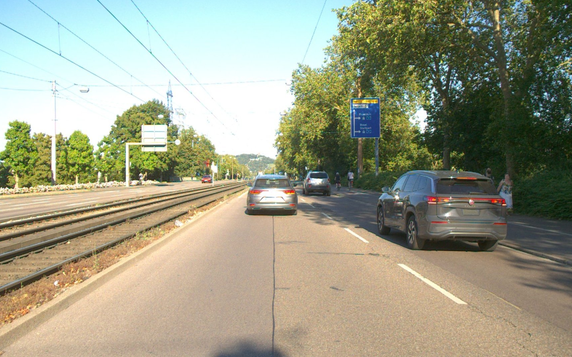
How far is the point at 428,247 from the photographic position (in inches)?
416

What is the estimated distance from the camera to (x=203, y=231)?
13859 mm

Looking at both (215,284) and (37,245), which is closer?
(215,284)

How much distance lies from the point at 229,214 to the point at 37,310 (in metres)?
14.0

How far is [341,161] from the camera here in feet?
227

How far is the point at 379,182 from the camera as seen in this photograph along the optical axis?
147 feet

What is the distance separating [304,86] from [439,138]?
27.3 metres

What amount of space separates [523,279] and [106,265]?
6.48 metres

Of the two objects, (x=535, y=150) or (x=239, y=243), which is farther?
(x=535, y=150)

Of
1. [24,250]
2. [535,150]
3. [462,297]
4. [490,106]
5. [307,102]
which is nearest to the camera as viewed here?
[462,297]

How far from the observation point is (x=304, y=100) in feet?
190

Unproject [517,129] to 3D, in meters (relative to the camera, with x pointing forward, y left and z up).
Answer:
(22.18, -9.49, 1.93)

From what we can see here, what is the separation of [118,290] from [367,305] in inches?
125

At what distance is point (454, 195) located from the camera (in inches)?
398

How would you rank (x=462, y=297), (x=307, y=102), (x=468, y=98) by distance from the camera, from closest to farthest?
1. (x=462, y=297)
2. (x=468, y=98)
3. (x=307, y=102)

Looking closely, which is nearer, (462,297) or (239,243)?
(462,297)

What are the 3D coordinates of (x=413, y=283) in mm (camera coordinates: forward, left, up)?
(7698, -1813, -1429)

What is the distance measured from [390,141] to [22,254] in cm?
5860

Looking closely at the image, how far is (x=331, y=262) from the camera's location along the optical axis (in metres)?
9.35

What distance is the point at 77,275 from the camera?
7468 mm

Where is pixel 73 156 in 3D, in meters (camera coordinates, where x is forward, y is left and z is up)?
(63.49, 25.13, 2.48)

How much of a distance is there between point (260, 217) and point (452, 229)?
911 centimetres

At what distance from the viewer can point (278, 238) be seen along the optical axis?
12.6 meters
